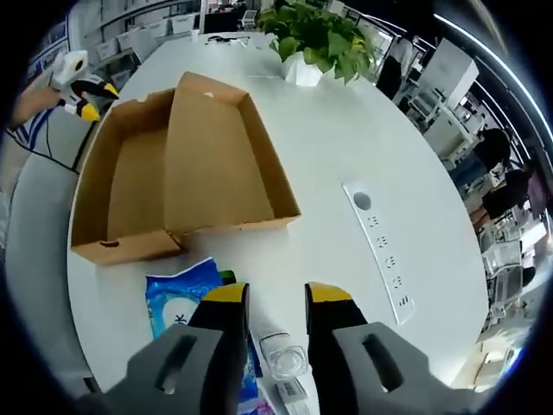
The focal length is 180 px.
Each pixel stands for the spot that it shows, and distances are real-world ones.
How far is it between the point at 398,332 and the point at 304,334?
18.7 cm

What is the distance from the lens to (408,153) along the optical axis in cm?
45.6

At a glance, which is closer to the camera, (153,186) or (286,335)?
(286,335)

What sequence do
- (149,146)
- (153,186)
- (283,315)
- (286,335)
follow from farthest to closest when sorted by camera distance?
(149,146)
(153,186)
(283,315)
(286,335)

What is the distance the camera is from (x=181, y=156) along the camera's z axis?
0.660 ft

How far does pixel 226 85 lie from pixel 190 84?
0.253ft

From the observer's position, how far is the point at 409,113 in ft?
7.307

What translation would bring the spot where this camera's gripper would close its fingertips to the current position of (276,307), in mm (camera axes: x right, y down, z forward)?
(-12, 80, 85)

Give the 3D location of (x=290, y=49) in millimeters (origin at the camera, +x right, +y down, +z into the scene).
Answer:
(34, -383, 329)

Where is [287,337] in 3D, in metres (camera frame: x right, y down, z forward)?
(0.009, 0.114, 0.125)

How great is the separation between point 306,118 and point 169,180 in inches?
14.13

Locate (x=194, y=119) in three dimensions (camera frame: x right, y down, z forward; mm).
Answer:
(-133, -137, 251)

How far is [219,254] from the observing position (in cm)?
23.2

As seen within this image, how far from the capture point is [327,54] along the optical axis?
347mm

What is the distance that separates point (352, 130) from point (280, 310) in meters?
0.450

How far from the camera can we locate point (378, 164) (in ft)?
1.263

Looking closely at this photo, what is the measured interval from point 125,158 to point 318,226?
0.394 metres

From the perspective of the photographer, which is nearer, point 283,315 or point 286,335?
point 286,335

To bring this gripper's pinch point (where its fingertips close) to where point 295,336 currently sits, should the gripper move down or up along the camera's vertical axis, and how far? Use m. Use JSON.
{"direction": "down", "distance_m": 0.122}

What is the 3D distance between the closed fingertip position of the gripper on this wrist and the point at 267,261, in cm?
11.8

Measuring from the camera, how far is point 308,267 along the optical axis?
0.808 ft

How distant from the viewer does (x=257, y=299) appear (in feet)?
0.702

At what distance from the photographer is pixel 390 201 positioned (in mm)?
336

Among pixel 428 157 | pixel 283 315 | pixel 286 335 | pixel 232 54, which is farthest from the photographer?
pixel 232 54

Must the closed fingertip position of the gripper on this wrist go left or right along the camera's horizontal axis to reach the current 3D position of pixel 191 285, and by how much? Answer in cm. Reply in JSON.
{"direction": "left", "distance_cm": 10.7}

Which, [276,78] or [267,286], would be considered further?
[276,78]

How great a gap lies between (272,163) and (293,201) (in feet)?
0.240
